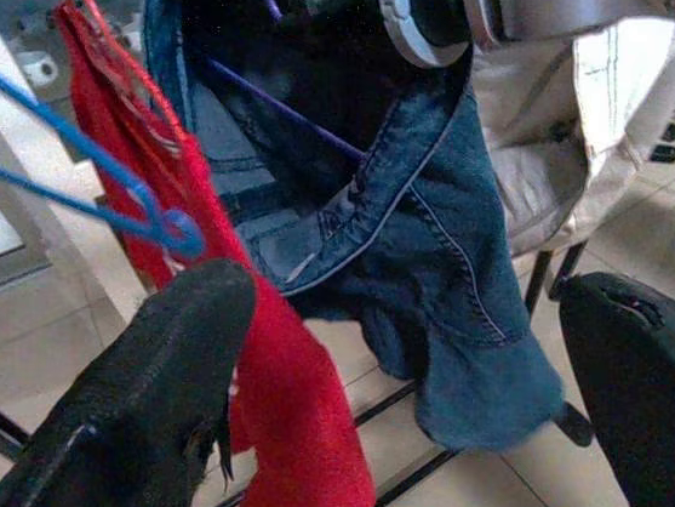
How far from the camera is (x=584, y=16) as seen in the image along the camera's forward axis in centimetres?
17.2

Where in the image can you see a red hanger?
(114,60)

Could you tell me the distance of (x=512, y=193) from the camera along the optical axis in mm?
445

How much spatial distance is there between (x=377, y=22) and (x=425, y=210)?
111 millimetres

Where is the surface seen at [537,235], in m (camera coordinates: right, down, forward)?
(0.184, -0.016, 0.444)

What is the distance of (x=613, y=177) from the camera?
1.522ft

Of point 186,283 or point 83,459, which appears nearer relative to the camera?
point 83,459

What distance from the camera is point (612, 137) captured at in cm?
37.1

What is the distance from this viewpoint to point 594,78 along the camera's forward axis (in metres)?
0.35

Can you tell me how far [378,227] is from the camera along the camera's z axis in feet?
0.91

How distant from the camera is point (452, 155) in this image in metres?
0.27

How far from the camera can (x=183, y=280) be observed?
0.09 m

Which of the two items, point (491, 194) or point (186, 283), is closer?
point (186, 283)

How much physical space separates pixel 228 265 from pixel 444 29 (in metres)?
0.17

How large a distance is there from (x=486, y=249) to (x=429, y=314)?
0.273ft

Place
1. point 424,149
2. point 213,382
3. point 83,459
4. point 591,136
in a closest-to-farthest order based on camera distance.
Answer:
point 83,459 < point 213,382 < point 424,149 < point 591,136

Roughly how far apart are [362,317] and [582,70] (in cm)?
25.5

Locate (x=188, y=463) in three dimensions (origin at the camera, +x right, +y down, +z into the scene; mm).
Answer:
(-23, 32, 76)
